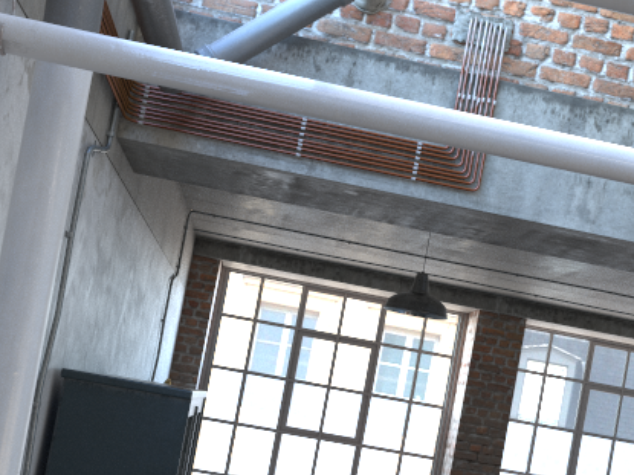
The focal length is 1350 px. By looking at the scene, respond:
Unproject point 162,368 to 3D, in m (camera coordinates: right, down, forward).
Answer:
(-1.50, 1.30, 13.45)

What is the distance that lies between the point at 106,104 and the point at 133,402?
1314mm

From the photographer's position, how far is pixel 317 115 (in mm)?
3500

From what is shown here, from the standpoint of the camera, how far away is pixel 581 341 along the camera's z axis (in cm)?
1588

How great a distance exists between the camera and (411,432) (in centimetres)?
1566

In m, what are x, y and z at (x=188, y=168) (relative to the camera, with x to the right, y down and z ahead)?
(-0.66, -0.35, 7.21)

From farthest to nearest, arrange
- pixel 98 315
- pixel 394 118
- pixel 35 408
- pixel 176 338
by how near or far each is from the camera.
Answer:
pixel 176 338
pixel 98 315
pixel 35 408
pixel 394 118

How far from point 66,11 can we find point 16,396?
1019 mm

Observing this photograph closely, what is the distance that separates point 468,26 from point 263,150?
4.01ft

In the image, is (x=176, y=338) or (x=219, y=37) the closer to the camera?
(x=219, y=37)

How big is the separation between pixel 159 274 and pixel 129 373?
1.30 meters

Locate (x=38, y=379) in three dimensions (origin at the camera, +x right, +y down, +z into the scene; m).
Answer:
(-1.11, 0.58, 5.58)

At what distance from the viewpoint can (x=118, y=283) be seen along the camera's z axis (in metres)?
7.98

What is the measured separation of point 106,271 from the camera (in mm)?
7267

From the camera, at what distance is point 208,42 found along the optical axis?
6.74 m

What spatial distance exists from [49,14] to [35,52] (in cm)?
29

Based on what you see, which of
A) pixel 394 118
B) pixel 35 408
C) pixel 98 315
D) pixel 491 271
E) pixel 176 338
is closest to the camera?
pixel 394 118

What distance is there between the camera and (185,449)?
705 centimetres

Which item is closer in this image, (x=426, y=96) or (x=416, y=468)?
(x=426, y=96)

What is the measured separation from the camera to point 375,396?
15.7 metres

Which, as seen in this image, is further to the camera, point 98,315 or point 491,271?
point 491,271

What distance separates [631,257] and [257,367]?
8.84 meters

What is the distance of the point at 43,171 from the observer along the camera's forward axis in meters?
3.66
